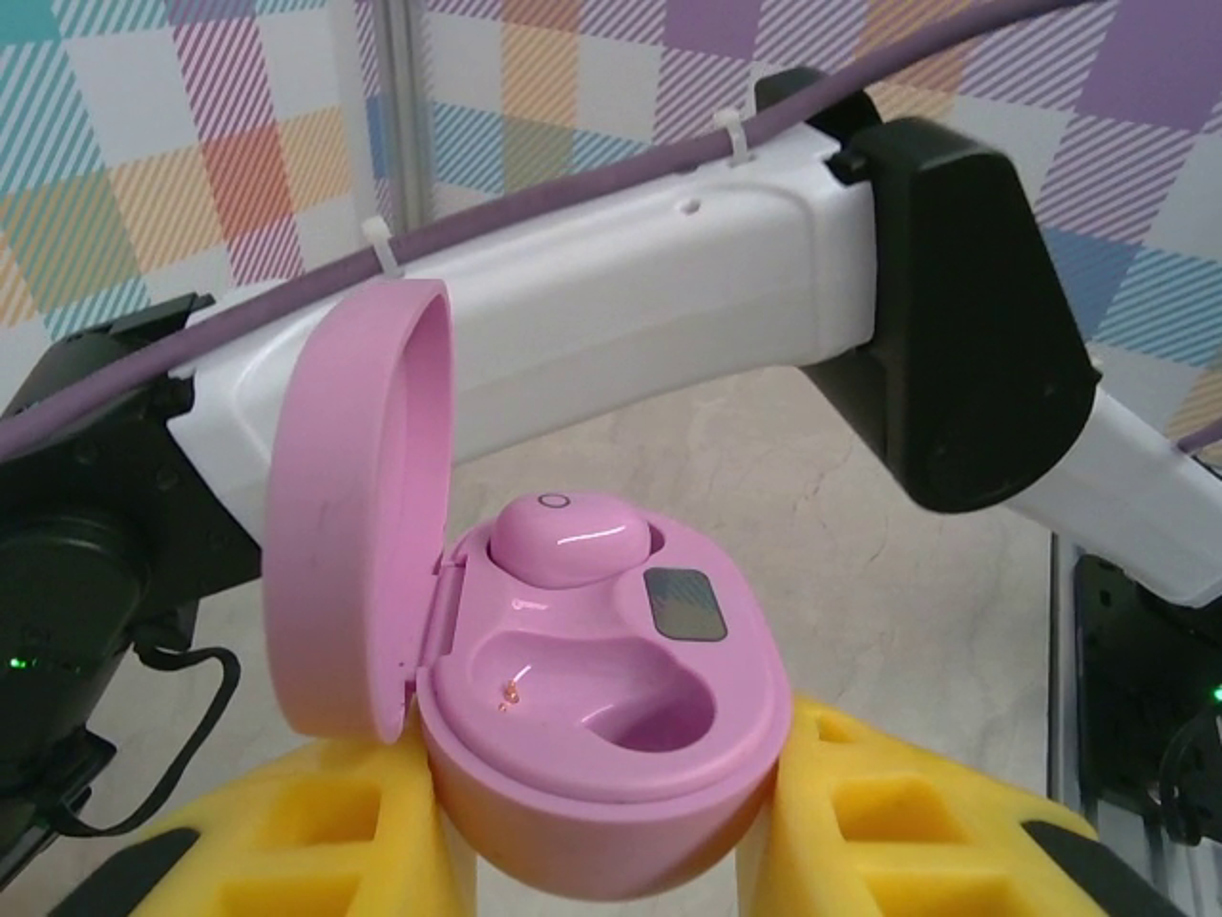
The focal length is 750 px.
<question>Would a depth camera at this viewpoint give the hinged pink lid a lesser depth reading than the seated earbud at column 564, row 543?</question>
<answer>yes</answer>
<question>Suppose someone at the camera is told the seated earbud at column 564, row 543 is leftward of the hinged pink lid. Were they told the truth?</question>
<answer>no</answer>
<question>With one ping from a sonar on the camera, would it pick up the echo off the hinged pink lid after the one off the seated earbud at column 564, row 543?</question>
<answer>no</answer>
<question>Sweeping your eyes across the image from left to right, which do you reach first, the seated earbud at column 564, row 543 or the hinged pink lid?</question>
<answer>the hinged pink lid</answer>
